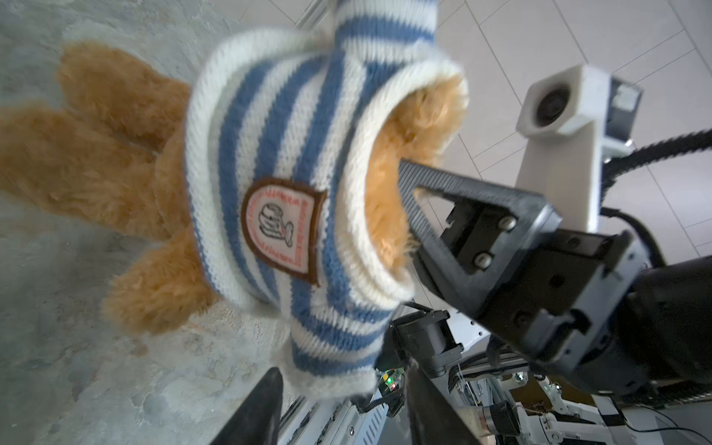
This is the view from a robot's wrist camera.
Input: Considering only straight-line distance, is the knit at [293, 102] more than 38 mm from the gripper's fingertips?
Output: Yep
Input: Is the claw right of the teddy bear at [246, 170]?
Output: Yep
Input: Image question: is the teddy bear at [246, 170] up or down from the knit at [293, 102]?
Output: down
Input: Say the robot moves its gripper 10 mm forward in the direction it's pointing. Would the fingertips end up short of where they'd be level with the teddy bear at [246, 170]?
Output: Yep
